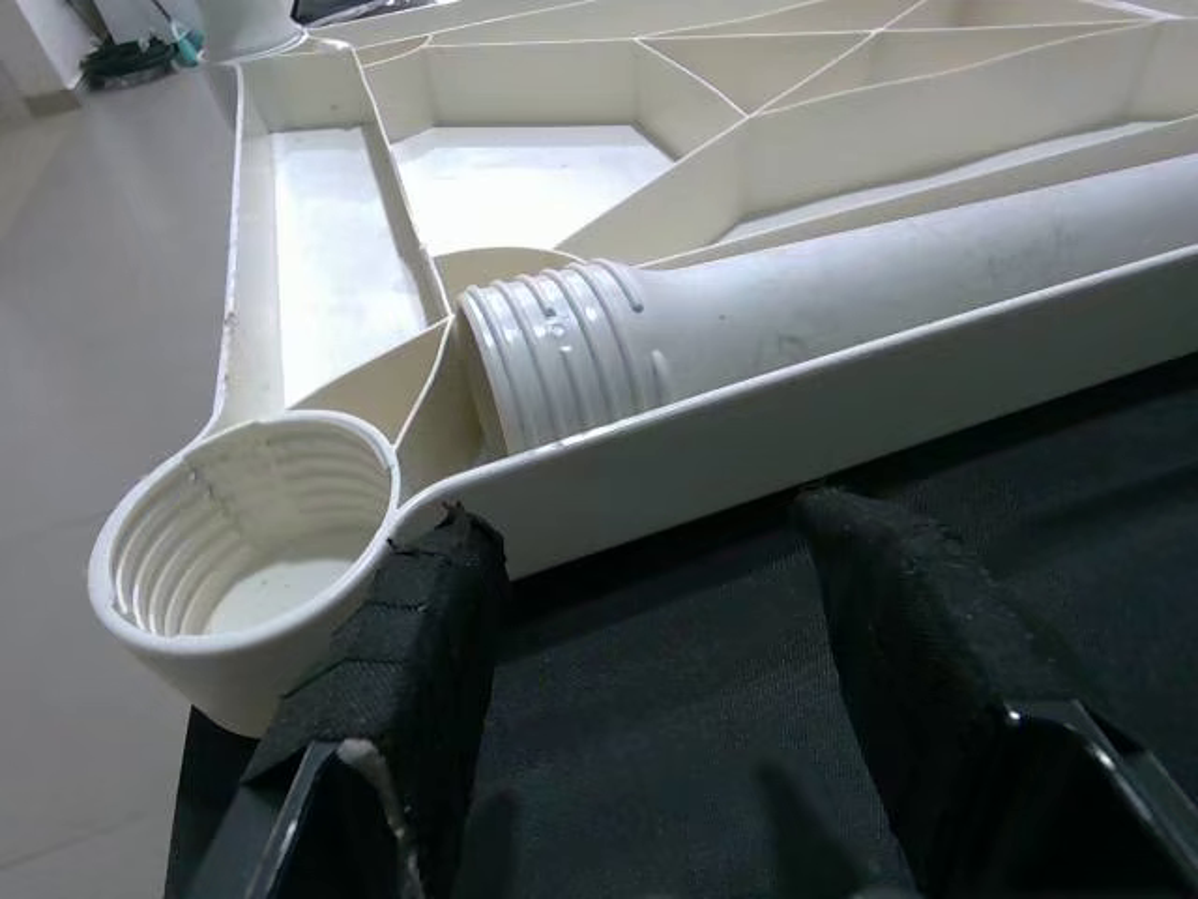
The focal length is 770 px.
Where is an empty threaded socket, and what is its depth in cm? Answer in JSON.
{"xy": [246, 544], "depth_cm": 16.5}
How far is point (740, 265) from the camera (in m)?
0.175
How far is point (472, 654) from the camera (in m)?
0.085
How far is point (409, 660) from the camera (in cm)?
6.9
